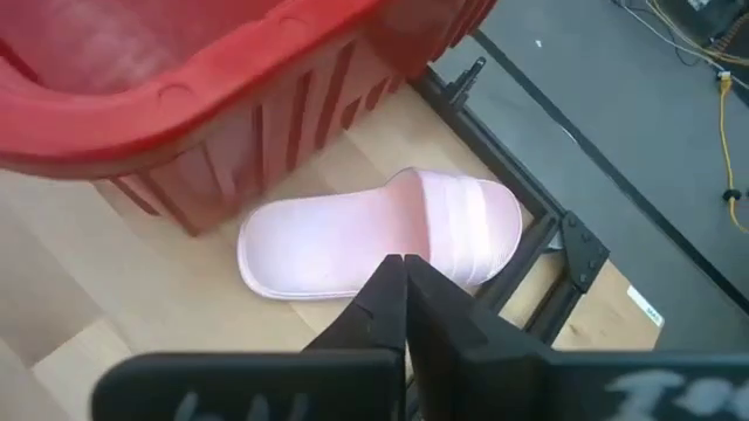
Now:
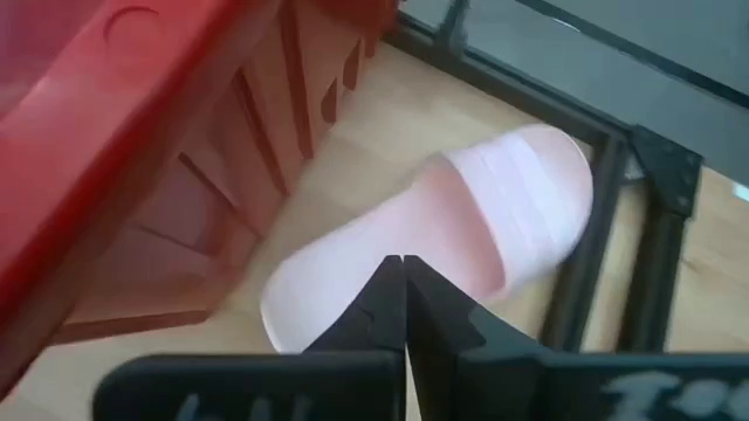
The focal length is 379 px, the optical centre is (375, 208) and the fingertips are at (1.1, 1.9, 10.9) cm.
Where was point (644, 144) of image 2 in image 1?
[569, 225]
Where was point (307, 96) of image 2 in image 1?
[337, 103]
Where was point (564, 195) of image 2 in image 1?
[495, 238]
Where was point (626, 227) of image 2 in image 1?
[535, 283]
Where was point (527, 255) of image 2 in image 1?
[451, 265]
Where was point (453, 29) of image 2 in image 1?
[459, 90]
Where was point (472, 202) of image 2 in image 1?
[424, 211]
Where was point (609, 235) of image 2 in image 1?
[520, 283]
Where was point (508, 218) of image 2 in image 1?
[446, 233]
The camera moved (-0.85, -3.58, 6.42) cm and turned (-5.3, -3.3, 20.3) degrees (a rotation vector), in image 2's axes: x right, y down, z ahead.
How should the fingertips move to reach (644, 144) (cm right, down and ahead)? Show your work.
Same point in image 1: (569, 225)
Lens distortion: small
Corrected for the turn = (569, 225) rotated by (5.3, 3.3, -20.3) degrees = (586, 115)
Parallax in x = 586 - 644 = -58 px
Pixels from centre = 586 - 375 = 211 px
Depth = (focal length · move right - pixels from centre · move ahead) / parallax = (379 · (-0.85) - 211 · 6.42) / (-58) = (-322.15 - 1354.62) / (-58) = -1676.77 / (-58) = 28.9 cm
Right of the camera ≈ 20.8 cm
Down from the camera ≈ -5.0 cm
Offset = (right, down, depth) - fingertips = (20.8, -5.0, 28.9) - (1.1, 1.9, 10.9) = (19.7, -6.9, 18.0) cm
Between the fingers? no
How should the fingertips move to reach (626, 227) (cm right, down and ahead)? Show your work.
Same point in image 1: (535, 283)
Lens distortion: small
Corrected for the turn = (535, 283) rotated by (5.3, 3.3, -20.3) degrees = (570, 184)
Parallax in x = 570 - 626 = -56 px
Pixels from centre = 570 - 375 = 195 px
Depth = (focal length · move right - pixels from centre · move ahead) / parallax = (379 · (-0.85) - 195 · 6.42) / (-56) = (-322.15 - 1251.9) / (-56) = -1574.05 / (-56) = 28.1 cm
Right of the camera ≈ 18.9 cm
Down from the camera ≈ 1.4 cm
Offset = (right, down, depth) - fingertips = (18.9, 1.4, 28.1) - (1.1, 1.9, 10.9) = (17.8, -0.5, 17.2) cm
Between the fingers? no
